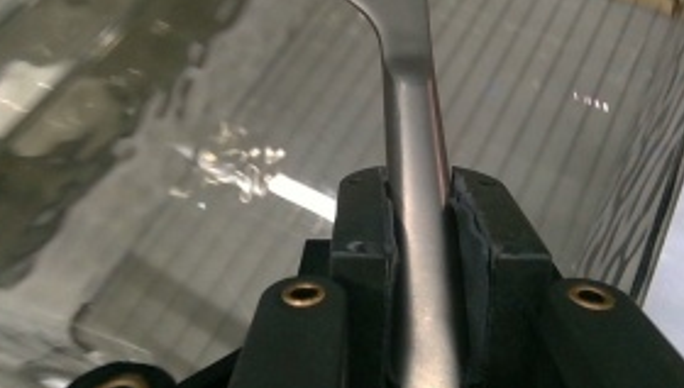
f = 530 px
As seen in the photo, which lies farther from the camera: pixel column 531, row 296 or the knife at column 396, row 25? The knife at column 396, row 25
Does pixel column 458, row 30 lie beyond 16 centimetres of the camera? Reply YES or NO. YES
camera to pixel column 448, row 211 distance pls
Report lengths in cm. Around 10.7 centimetres
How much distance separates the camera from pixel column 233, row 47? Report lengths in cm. Around 23.1 centimetres
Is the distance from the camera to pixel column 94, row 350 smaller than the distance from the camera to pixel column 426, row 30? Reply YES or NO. NO
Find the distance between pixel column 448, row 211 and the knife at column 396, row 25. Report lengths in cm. Around 6.1 centimetres
